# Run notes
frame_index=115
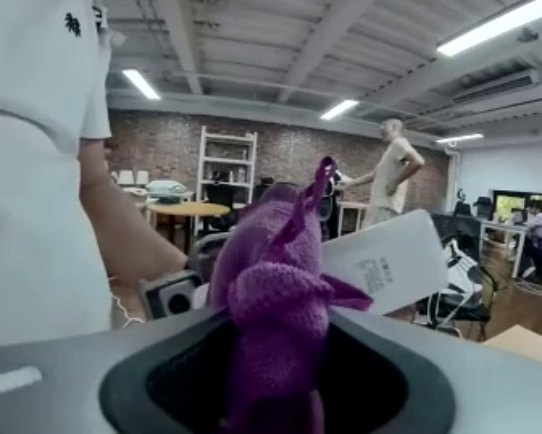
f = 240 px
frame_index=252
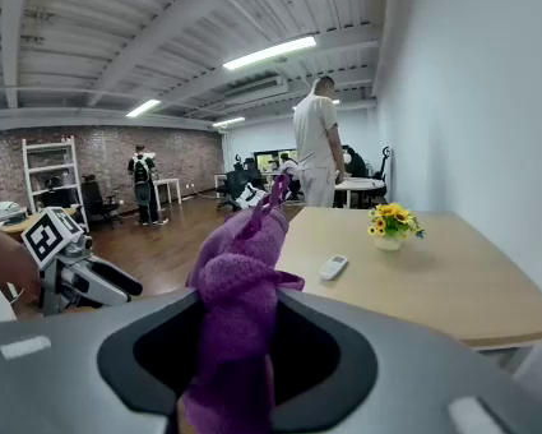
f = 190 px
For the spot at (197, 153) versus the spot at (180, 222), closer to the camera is the spot at (180, 222).
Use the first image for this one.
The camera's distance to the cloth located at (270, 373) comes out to 0.09 metres.
